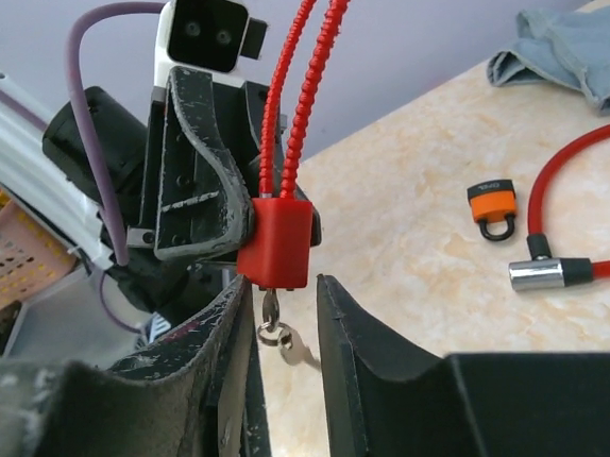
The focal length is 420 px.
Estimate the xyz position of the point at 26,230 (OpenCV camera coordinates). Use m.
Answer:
(-0.501, 0.003, 0.731)

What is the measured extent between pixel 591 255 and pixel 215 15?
356 millimetres

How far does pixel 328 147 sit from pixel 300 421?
453 mm

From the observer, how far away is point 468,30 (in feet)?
2.274

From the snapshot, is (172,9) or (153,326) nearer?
(172,9)

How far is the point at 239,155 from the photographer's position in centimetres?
22.1

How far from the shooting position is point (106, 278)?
735mm

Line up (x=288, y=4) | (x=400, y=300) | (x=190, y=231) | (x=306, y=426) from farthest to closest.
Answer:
(x=288, y=4) → (x=400, y=300) → (x=306, y=426) → (x=190, y=231)

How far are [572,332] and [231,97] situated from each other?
30.9 centimetres

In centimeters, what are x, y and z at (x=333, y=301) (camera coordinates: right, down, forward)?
(0.8, 2.0, 11.4)

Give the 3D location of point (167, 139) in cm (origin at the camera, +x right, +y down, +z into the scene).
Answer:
(-6.9, -4.5, 20.7)

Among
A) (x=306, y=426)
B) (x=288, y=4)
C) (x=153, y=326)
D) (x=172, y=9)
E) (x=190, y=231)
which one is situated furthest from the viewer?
(x=288, y=4)

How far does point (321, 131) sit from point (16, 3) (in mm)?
489

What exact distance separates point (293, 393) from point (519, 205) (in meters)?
0.299

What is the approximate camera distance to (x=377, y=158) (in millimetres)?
613

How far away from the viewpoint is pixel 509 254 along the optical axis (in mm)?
401

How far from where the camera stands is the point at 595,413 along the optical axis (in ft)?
0.106

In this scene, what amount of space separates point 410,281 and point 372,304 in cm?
4.6

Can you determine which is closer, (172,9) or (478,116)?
(172,9)

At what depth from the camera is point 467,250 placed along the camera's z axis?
0.426m

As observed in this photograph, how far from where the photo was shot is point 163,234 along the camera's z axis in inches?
7.85

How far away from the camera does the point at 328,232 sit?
0.548m
